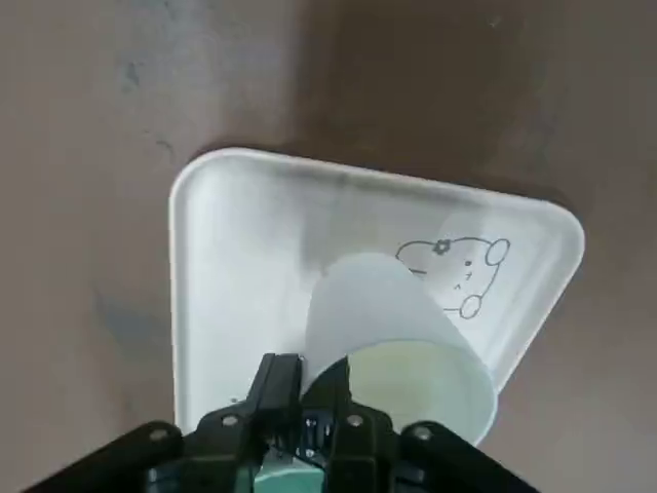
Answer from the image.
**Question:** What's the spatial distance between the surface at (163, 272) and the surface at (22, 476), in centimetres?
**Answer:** 26.4

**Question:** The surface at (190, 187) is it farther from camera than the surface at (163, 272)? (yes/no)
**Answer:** no

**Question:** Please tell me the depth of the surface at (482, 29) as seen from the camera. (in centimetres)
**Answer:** 16.7

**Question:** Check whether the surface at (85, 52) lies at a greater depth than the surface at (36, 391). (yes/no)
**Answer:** no

